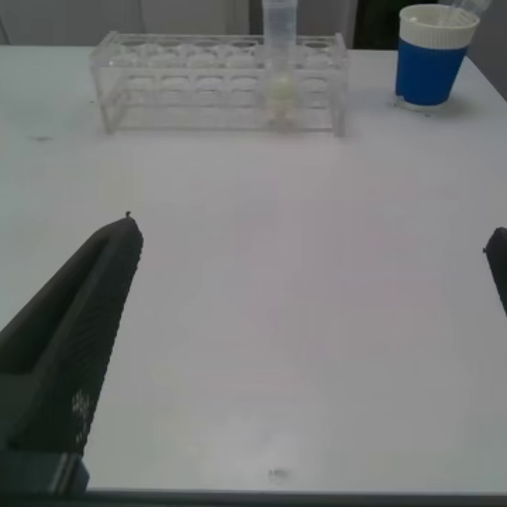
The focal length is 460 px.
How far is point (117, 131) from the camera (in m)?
0.46
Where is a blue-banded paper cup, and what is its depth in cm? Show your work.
Position in the image: (437, 33)
Edges: (399, 55), (462, 59)
Size in the image = sqrt((462 - 399)^2 + (59 - 55)^2) = 63 px
Real size ≈ 6.2 cm
Distance = focal length * real size / size in the image = 460 * 6.2 / 63 = 45.3 cm
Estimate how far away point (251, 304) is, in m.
0.29
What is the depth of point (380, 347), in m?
0.27
